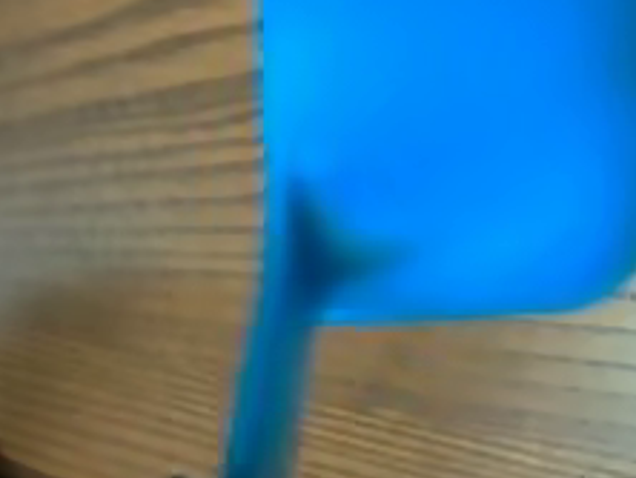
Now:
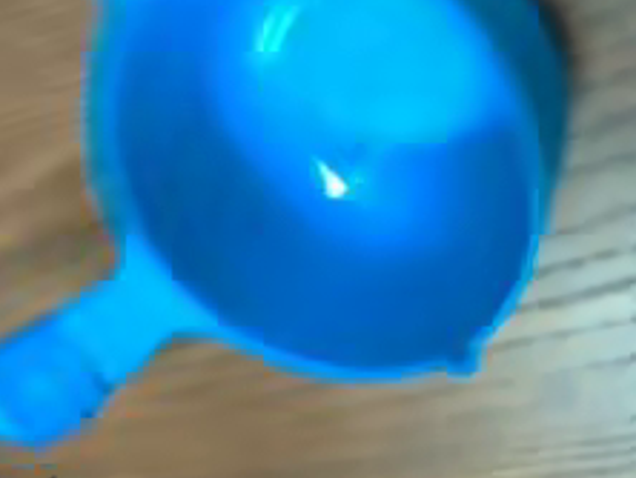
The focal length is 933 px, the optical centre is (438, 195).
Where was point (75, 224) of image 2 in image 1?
hidden
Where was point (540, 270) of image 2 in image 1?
out of view
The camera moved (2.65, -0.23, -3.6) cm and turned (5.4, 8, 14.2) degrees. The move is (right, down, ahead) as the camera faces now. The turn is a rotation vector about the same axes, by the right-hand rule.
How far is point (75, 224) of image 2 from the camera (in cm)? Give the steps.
Same point in image 1: hidden, so can't triangulate
Depth ≈ 25.1 cm
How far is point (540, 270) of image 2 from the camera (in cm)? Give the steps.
Same point in image 1: out of view, so can't triangulate
Depth ≈ 22.0 cm
